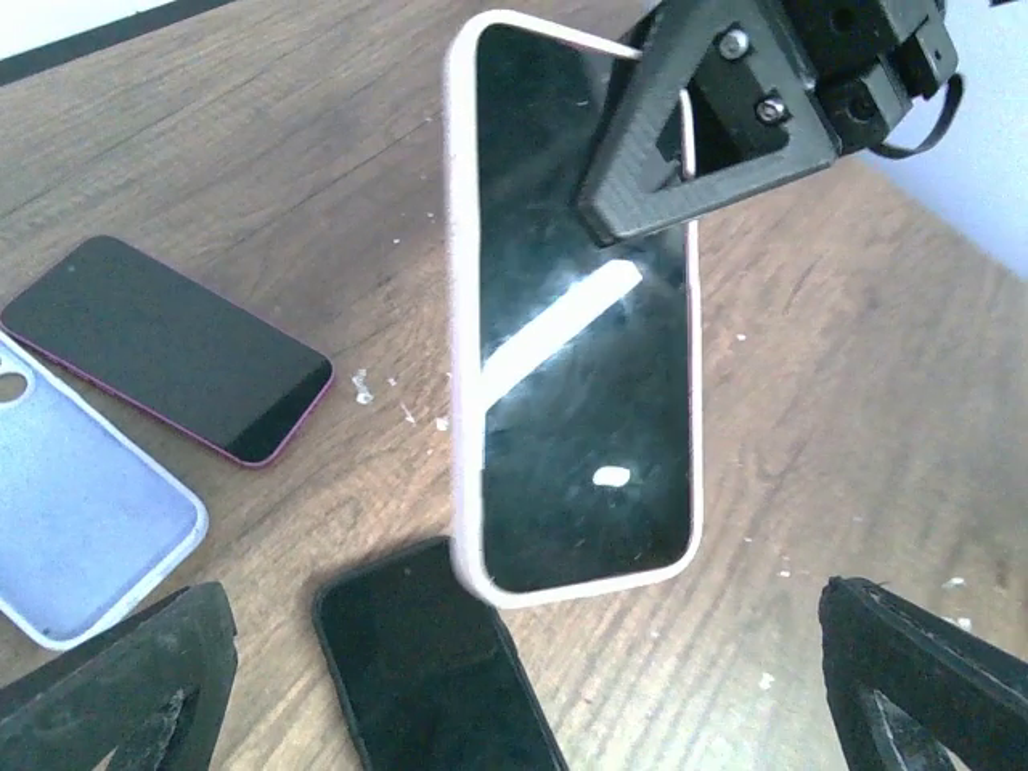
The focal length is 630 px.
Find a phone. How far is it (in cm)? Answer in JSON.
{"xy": [113, 314], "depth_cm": 30.9}
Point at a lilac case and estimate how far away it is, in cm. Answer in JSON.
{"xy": [98, 522], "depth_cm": 26.9}
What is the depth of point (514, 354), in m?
0.15
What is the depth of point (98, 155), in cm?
36.1
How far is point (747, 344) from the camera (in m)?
0.43
